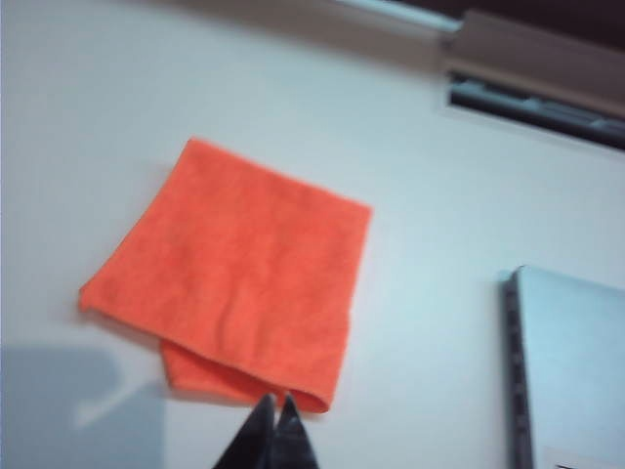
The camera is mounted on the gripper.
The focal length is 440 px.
<question>Give me the side offset to the laptop at column 566, row 366, measured from the fingertips.
[1] 0.176 m left
[2] 0.176 m right</question>
<answer>[2] 0.176 m right</answer>
<question>Identify whether the orange rag at column 235, row 298 is left or right of the gripper in the image.
[1] left
[2] right</question>
<answer>[1] left</answer>
